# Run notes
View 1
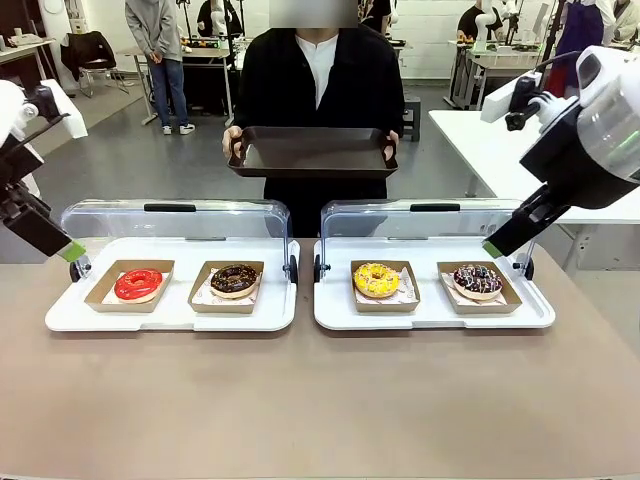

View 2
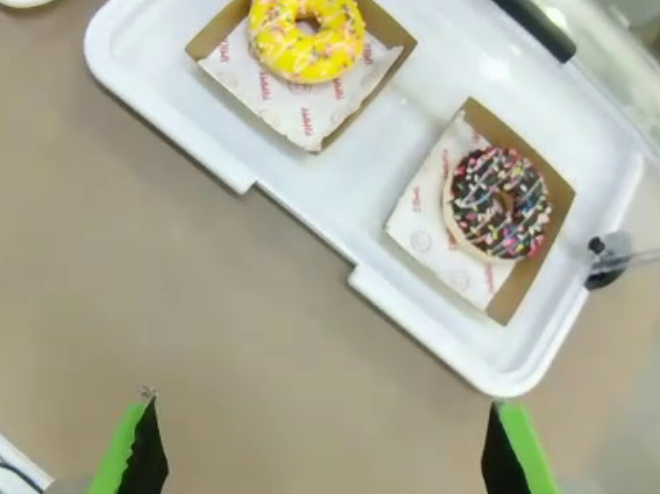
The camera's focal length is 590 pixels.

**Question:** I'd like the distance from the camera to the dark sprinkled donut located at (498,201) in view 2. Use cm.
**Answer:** I'd estimate 47.3 centimeters.

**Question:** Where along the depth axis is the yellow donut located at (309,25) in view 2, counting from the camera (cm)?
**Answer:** Somewhere near 47.3 centimeters.

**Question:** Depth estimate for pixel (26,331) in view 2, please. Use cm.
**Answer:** Somewhere near 39.3 centimeters.

